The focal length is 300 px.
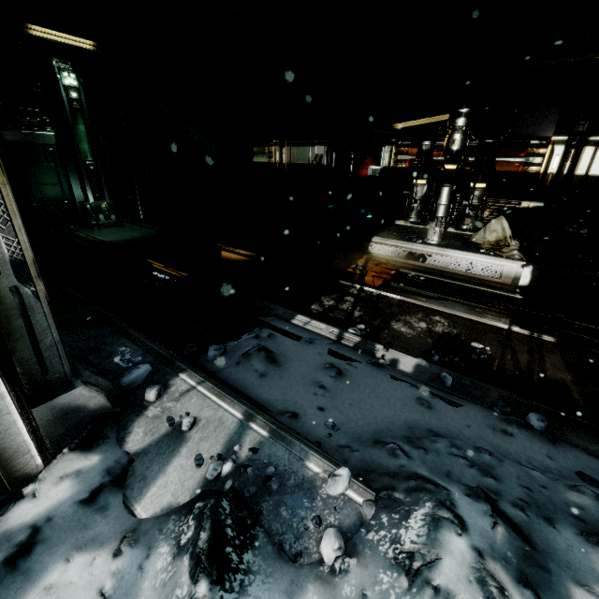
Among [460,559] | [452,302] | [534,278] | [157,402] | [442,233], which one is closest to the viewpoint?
[460,559]

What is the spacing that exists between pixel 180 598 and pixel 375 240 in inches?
256

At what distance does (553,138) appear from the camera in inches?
229

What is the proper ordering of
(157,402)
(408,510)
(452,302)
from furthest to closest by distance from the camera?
1. (452,302)
2. (157,402)
3. (408,510)

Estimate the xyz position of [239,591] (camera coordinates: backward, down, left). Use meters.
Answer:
(-1.06, 1.03, 0.21)

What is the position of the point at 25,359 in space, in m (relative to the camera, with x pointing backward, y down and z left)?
(-1.43, 0.29, 1.31)

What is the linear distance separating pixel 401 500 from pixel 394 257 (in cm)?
547

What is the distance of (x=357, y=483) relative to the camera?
5.08ft

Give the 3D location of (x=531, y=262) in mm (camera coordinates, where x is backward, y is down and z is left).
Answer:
(-5207, -643, -4027)

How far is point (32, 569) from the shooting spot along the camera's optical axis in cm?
111

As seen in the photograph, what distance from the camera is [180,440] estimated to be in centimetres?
175

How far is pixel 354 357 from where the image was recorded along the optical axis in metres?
3.28

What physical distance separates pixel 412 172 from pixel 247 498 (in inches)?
253

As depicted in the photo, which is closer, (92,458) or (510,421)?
(92,458)

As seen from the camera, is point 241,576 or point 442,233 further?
point 442,233

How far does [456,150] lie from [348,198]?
5098 mm

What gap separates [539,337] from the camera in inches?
149

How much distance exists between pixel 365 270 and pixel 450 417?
3321 mm

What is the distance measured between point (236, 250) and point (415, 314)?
424cm

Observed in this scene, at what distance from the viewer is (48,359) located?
151cm

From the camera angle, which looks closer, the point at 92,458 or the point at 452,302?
the point at 92,458

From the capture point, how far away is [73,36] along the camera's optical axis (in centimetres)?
714

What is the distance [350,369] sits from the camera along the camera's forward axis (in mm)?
3021
